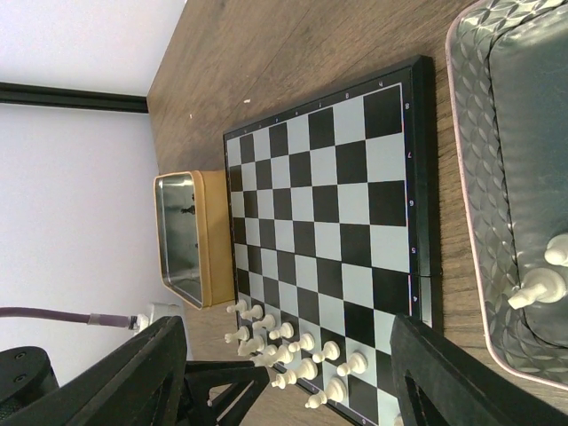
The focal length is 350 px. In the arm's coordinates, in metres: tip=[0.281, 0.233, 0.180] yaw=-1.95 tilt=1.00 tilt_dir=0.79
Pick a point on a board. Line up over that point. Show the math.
Board: pixel (332, 175)
Where the gripper would land: (534, 259)
Error right in the image ≈ -0.141 m
Error up in the image ≈ 0.046 m
Image right, in the arm's axes = (cos(yaw), sin(yaw)) = (cos(-1.95), sin(-1.95)) = (-0.370, -0.929)
Image up, in the arm's axes = (-sin(yaw), cos(yaw)) = (0.929, -0.370)
Move = error right × image right + error up × image up = -0.141 × (-0.370, -0.929) + 0.046 × (0.929, -0.370) = (0.095, 0.114) m
New position = tip + move = (0.281, 0.233) + (0.095, 0.114) = (0.376, 0.347) m
Length of the move = √(0.095² + 0.114²) = 0.148 m
Lined up already (within 0.02 m)? 0.148 ≥ 0.02, so no
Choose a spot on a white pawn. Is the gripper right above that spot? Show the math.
White pawn: pixel (356, 364)
Where the gripper would land: (534, 259)
Error right in the image ≈ -0.107 m
Error up in the image ≈ -0.103 m
Image right, in the arm's axes = (cos(yaw), sin(yaw)) = (cos(-1.95), sin(-1.95)) = (-0.370, -0.929)
Image up, in the arm's axes = (-sin(yaw), cos(yaw)) = (0.929, -0.370)
Move = error right × image right + error up × image up = -0.107 × (-0.370, -0.929) + (-0.103) × (0.929, -0.370) = (-0.056, 0.138) m
New position = tip + move = (0.281, 0.233) + (-0.056, 0.138) = (0.225, 0.371) m
Length of the move = √((-0.056)² + 0.138²) = 0.149 m
Lined up (within 0.02 m)? 0.149 ≥ 0.02, so no
